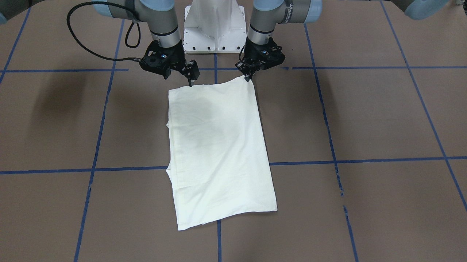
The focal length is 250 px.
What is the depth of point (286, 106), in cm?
94.3
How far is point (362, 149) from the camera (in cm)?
88.5
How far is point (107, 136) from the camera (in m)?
0.857
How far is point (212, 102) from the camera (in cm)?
92.2
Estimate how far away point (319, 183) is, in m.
0.827
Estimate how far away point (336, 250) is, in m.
0.733
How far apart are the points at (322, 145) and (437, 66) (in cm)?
66.6
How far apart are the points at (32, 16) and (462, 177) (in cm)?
177.0
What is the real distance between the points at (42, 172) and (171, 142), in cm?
41.4
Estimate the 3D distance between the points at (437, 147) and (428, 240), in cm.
33.5
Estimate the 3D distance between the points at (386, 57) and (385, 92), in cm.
18.0
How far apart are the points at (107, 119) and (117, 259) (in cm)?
46.0
